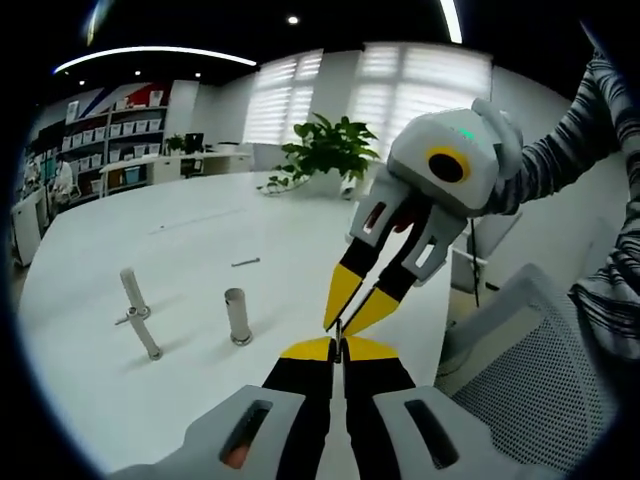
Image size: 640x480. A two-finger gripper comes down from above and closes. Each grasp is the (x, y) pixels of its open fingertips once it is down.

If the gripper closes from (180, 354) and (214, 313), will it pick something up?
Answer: No

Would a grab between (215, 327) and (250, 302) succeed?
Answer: Yes

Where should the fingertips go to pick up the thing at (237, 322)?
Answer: [[218, 318], [257, 315]]

